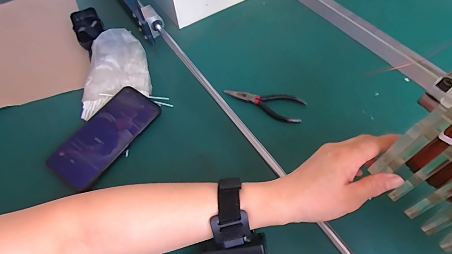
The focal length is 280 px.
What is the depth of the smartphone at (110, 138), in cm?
40.2
